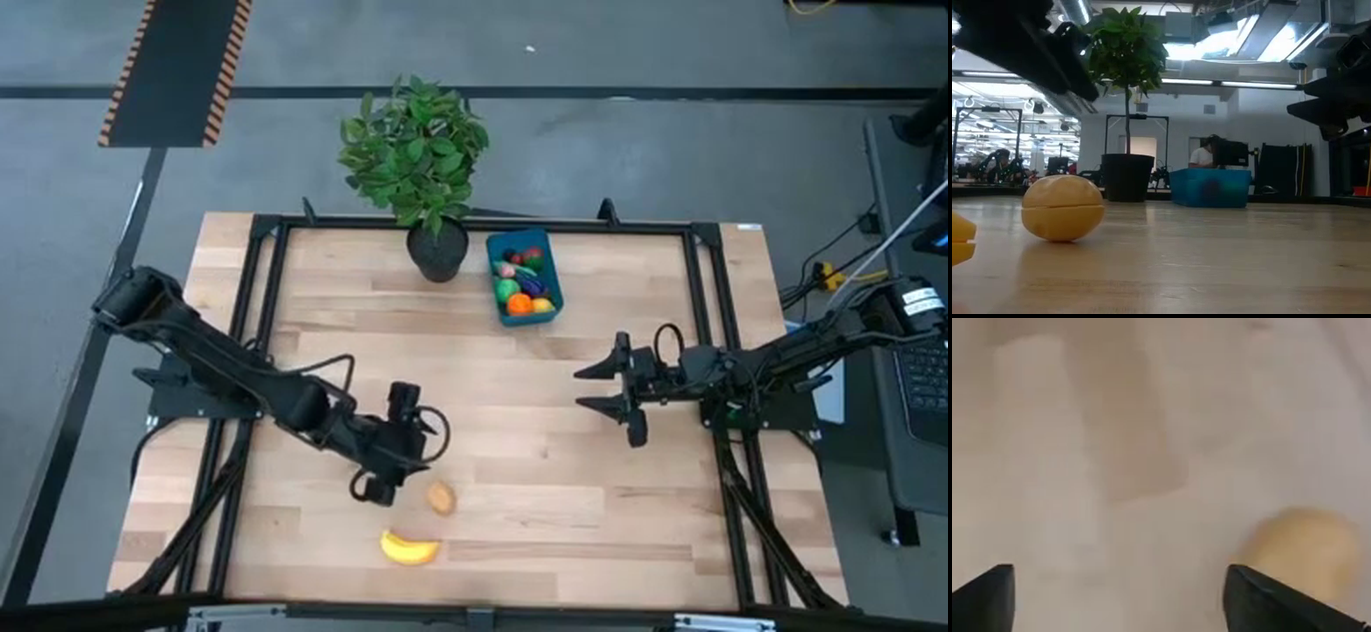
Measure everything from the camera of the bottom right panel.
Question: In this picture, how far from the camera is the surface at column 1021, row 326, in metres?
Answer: About 0.293 m

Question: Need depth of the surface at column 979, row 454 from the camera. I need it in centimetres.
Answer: About 25.1 cm

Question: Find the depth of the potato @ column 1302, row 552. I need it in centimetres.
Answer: About 17.9 cm

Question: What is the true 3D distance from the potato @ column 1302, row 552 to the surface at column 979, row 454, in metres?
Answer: About 0.178 m

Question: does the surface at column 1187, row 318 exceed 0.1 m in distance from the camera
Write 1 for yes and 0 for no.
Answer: 1

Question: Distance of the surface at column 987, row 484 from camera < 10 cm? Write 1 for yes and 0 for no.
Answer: 0

